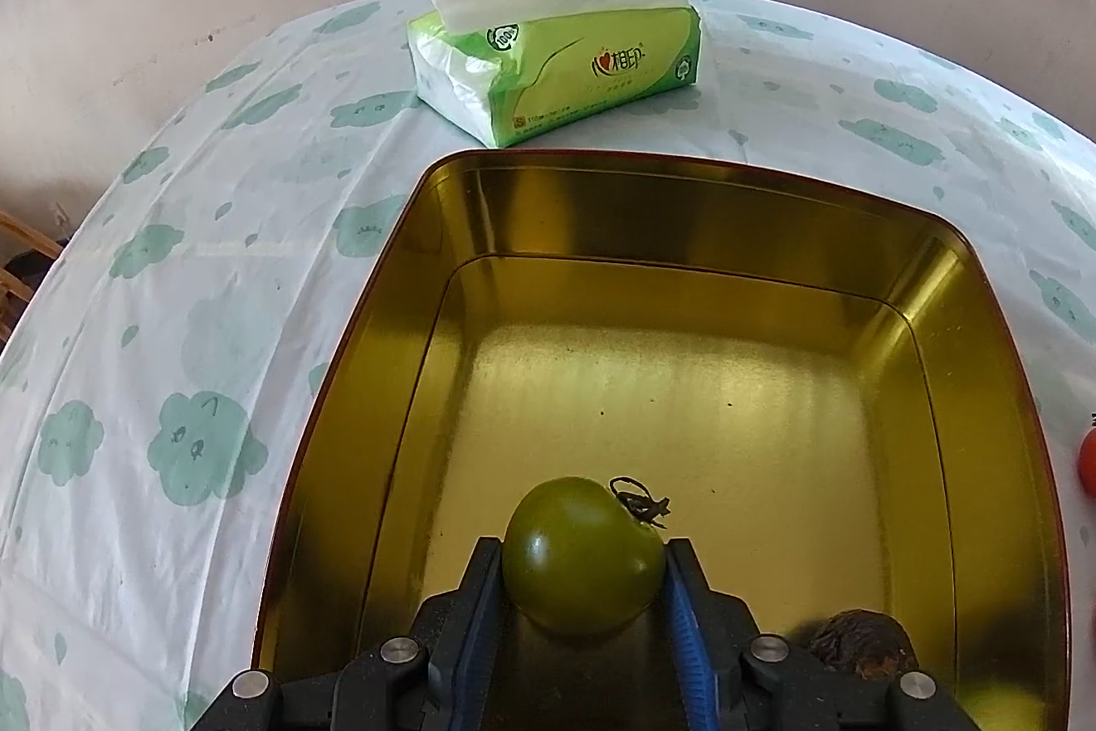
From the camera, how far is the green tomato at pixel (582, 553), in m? It's 0.100 m away.
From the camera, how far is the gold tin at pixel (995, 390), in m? It's 0.114 m away.
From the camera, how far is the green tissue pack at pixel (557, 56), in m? It's 0.185 m away.
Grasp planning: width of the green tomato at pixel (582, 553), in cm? Approximately 3.5 cm.
